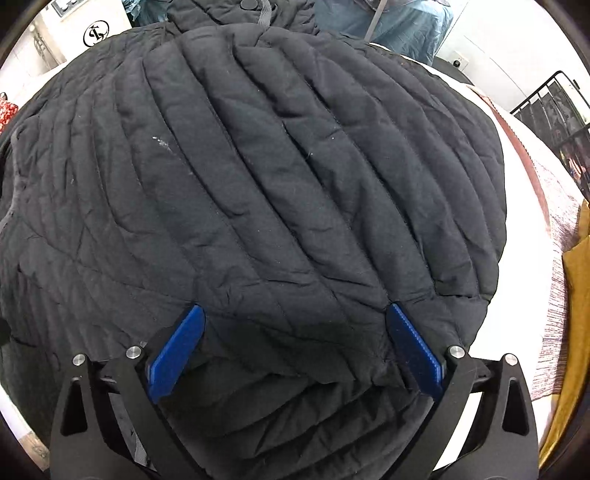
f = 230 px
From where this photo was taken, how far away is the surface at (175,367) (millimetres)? approx. 76 mm
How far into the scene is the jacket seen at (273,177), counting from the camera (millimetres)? approx. 119 mm
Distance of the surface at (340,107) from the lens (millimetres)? approx. 124 mm
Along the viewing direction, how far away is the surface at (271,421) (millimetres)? approx. 105 mm
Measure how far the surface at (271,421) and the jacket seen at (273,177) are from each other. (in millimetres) approx. 144 mm
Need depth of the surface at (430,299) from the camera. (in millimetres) approx. 130 mm
